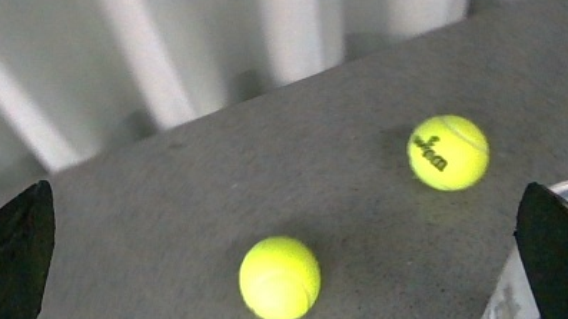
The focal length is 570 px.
- tip-to-tennis can near (564, 309) offset (cm; use signs: + is right and down and forward): (4.4, 0.5, -1.9)
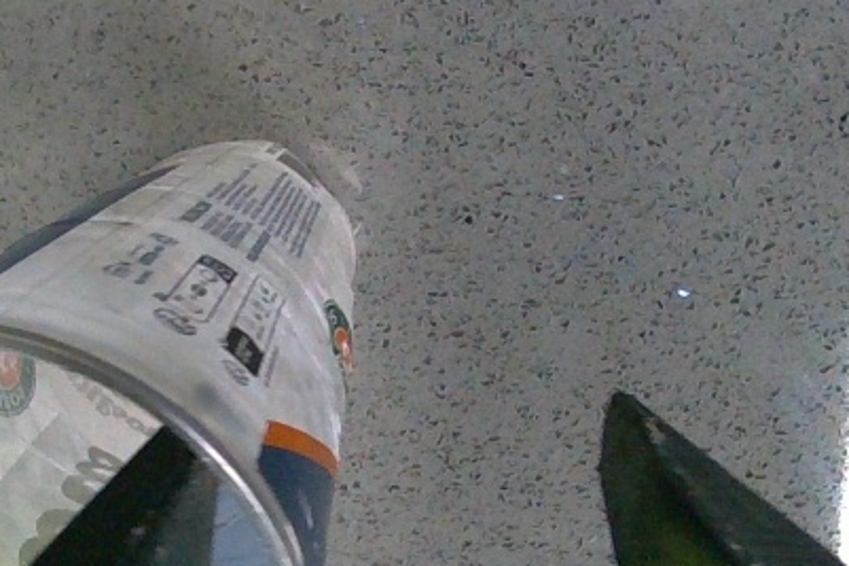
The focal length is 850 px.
- tip-to-can near (176, 299) offset (cm; positive means right and down and forward): (-2.7, -1.0, 1.3)
